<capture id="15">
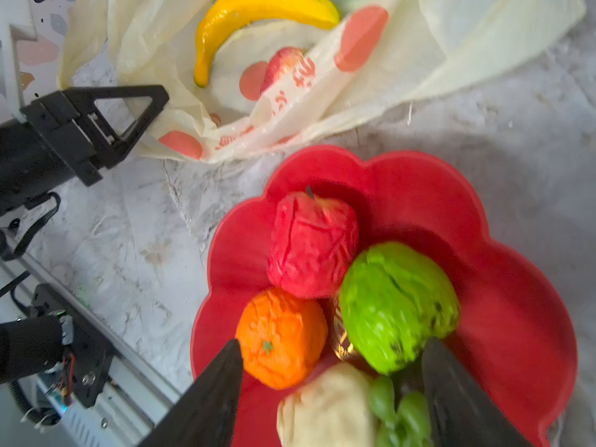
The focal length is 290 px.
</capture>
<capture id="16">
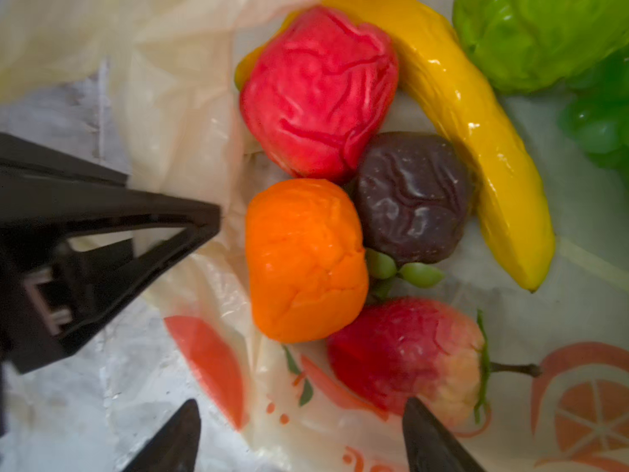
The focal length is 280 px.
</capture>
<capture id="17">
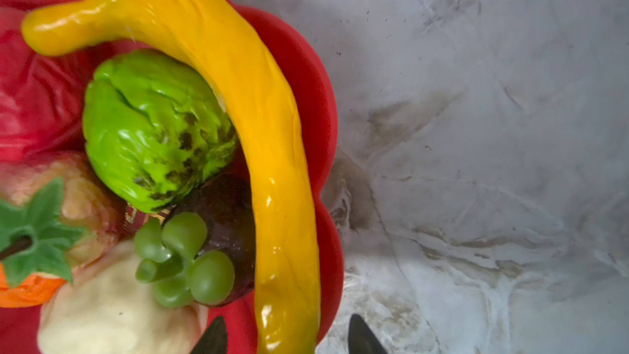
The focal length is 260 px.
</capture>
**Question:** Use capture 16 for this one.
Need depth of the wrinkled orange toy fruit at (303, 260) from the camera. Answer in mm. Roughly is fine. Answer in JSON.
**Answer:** {"estimate_mm": 100}

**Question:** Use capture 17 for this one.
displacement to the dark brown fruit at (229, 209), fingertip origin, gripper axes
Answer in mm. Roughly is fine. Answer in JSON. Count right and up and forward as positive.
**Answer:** {"right_mm": -27, "up_mm": 29, "forward_mm": 32}

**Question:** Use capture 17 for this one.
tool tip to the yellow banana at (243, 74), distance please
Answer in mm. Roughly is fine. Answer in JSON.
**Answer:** {"estimate_mm": 88}

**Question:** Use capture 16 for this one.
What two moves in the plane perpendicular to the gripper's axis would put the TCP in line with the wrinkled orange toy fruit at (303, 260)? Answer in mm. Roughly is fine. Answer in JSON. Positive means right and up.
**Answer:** {"right_mm": 0, "up_mm": 41}

